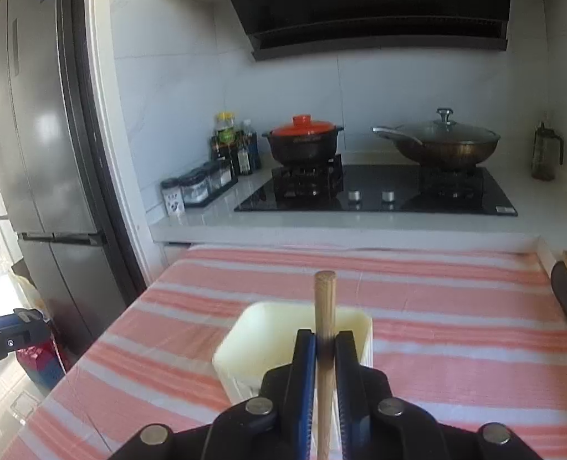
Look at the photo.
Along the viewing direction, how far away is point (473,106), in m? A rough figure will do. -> about 1.01m
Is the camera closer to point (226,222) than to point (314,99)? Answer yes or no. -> yes
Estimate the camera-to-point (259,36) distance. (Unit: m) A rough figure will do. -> about 1.06m
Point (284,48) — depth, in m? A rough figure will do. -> about 1.08m
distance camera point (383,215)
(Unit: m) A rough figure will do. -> about 0.79m
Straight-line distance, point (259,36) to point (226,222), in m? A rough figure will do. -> about 0.69m
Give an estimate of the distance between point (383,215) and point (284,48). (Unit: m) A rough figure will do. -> about 0.71m
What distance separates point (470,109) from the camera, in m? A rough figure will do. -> about 1.02m
